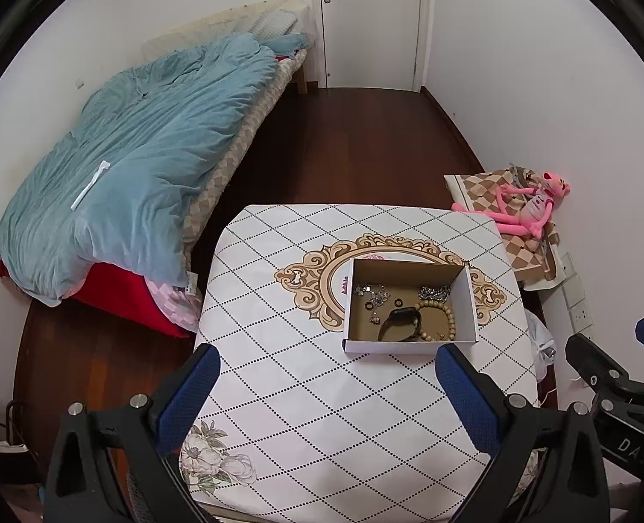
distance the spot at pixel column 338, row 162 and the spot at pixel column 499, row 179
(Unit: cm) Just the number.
80.5
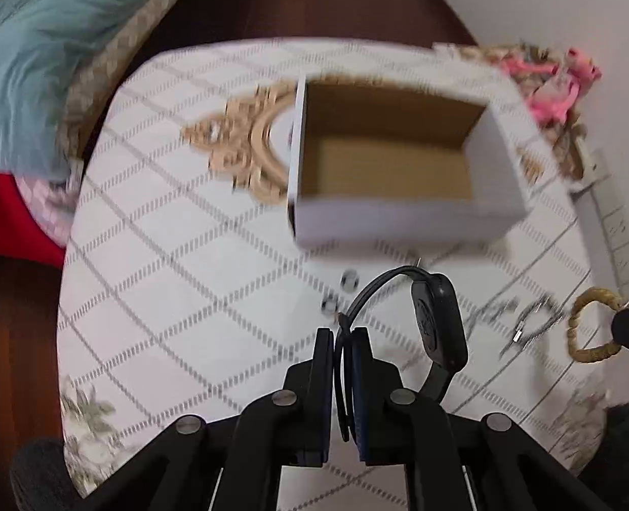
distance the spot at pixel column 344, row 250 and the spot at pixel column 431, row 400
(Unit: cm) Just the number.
18.3
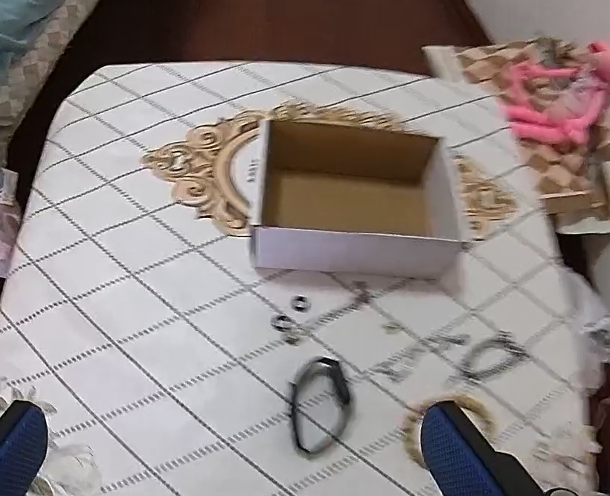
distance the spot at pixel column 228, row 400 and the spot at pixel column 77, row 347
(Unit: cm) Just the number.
13.9
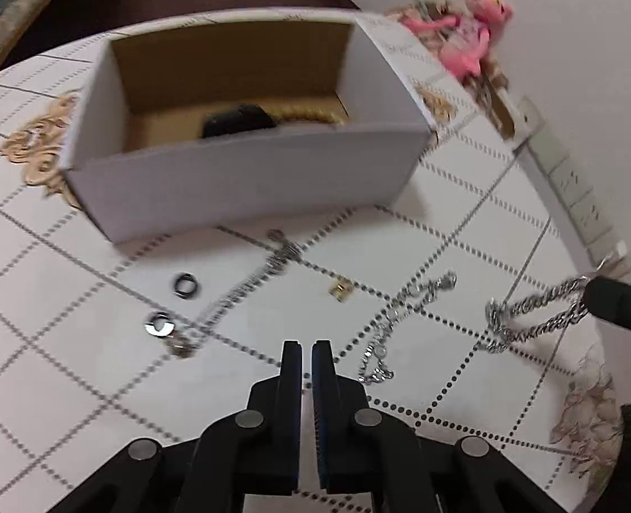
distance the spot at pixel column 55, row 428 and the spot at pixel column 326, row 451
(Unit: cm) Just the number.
15.3
